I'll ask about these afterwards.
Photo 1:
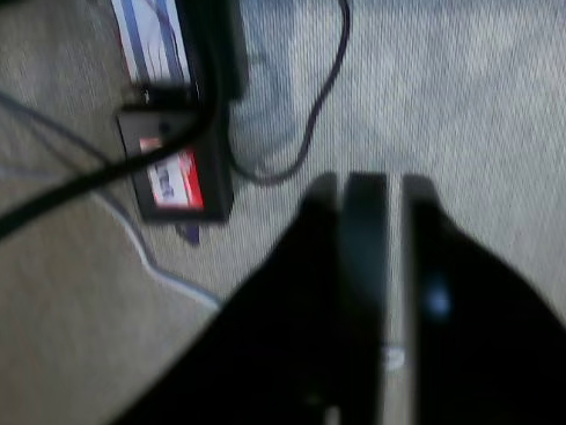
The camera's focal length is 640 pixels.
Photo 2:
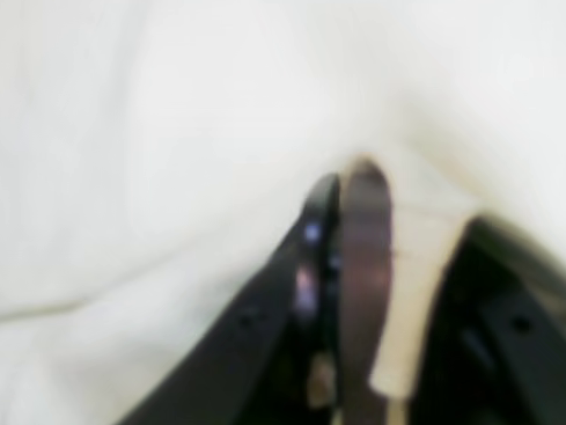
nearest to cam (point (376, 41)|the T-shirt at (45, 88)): point (376, 41)
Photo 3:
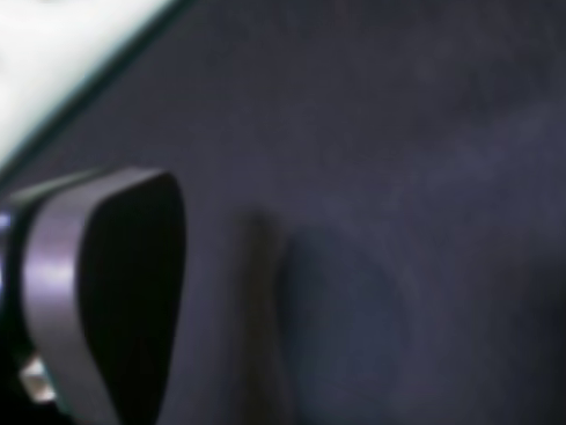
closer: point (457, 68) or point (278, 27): point (457, 68)
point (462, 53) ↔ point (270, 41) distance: 4.6 centimeters
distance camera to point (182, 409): 16.1 centimeters
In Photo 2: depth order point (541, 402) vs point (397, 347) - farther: point (397, 347)
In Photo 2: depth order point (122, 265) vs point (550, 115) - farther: point (122, 265)
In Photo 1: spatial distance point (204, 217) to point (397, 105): 24.7 centimeters
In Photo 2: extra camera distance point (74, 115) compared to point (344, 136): 4.2 centimeters
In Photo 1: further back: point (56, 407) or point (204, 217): point (56, 407)
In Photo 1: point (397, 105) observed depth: 72.1 centimeters
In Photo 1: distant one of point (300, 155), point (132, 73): point (300, 155)
